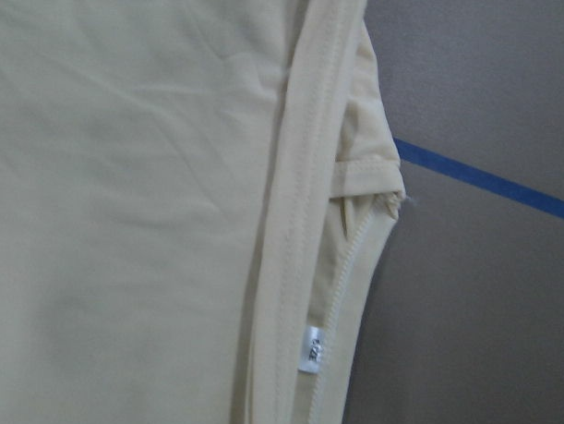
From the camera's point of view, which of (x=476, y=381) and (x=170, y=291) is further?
(x=476, y=381)

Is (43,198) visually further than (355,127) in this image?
No

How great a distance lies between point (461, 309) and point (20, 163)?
231 millimetres

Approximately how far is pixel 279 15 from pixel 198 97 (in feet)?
0.22

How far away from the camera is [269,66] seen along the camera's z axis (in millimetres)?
226

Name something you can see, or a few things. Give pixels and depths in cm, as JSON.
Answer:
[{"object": "small white neck label", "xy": [316, 348], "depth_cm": 20.7}]

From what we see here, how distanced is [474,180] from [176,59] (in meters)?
0.17

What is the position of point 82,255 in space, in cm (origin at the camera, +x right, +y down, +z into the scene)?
(-9.2, 2.0, 19.7)

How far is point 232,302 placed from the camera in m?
0.20

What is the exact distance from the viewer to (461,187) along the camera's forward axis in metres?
0.24

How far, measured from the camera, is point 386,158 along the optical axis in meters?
0.22

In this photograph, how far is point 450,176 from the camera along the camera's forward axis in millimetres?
236

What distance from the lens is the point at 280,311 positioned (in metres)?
0.20

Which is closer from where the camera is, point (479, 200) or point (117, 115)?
point (117, 115)

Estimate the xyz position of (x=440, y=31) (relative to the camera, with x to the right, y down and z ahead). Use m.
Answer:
(0.093, -0.106, 0.251)

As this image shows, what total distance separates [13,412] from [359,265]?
170 mm

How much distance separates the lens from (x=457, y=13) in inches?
10.05

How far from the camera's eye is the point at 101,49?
21.1 cm
